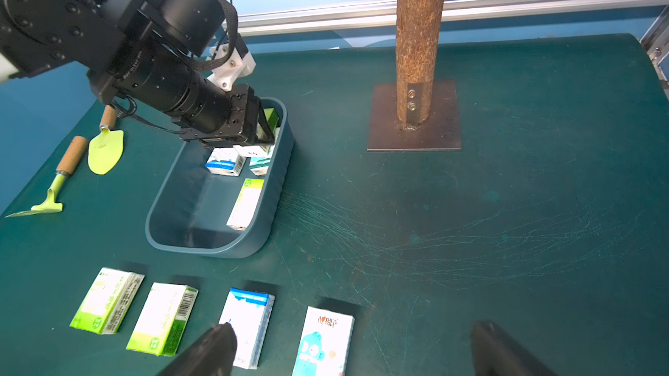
<question>How far in the gripper's pointing direction does the green-and-white packet at <245, 205> lie beyond the fingertips (metres)?</question>
<answer>0.269 metres</answer>
<question>How far away is the blue figure packet at <323, 353> from the hand's fingertips (metres)?</question>
<answer>0.209 metres</answer>
<question>How distant is the storage box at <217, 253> from the gripper fingertips (metres)?</question>
<answer>0.262 metres</answer>
<question>How much left-right adjustment before the fingers are lined up with the green-and-white packet at <245, 205> (metres)?</question>
<answer>left 0.153 metres</answer>
<question>What is the distance that the fingertips are from the thin square brown plate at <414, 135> (metres)?</question>
<answer>0.370 metres</answer>
<question>depth from camera for the light-blue cartoon packet at <224, 160>
Use metres.</question>
<answer>0.424 metres</answer>
<question>Along the approach direction, how far must the gripper still advance to reach the barcoded green packet at <162, 321> (metres)?</question>
<answer>0.156 metres</answer>
<question>How far past the fingertips, in the pointing direction, is the white-and-blue packet at <248, 328> (metres)?</question>
<answer>0.139 metres</answer>
